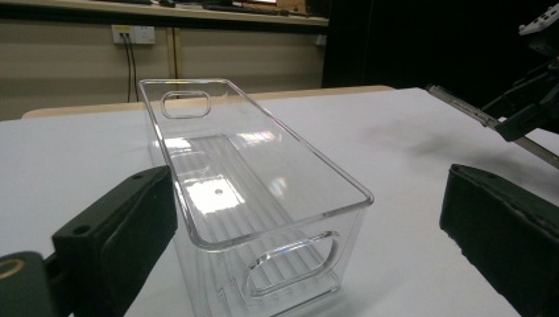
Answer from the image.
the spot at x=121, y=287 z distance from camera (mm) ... 64
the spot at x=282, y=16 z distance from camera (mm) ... 1751
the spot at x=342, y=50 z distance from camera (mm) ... 1531
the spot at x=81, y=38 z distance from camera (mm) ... 1192
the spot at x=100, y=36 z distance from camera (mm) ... 1228
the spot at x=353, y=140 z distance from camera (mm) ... 406
